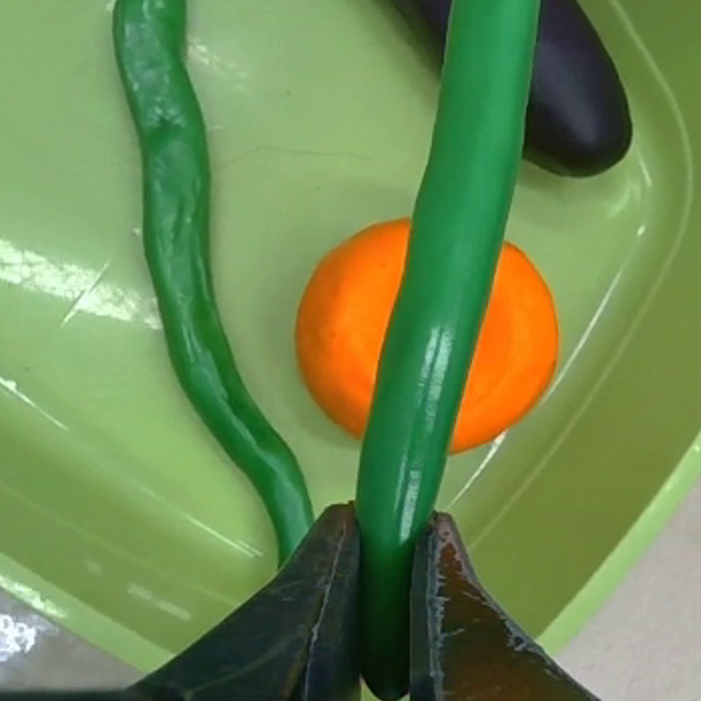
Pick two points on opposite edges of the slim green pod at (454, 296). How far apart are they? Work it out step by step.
True size ≈ 1.4 cm
Edges: (399, 286), (486, 303)
Size in the image = √((486 - 399)² + (303 - 286)²) = 89 px
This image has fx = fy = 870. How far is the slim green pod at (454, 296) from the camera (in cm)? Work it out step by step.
Distance from the camera = focal length · true size / size in the image = 870 · 1.4 / 89 = 13.7 cm
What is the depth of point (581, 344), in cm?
33.4
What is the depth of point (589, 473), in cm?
29.4
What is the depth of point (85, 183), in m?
0.291
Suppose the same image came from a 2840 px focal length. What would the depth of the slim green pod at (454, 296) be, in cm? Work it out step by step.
Distance from the camera = focal length · true size / size in the image = 2840 · 1.4 / 89 = 44.7 cm
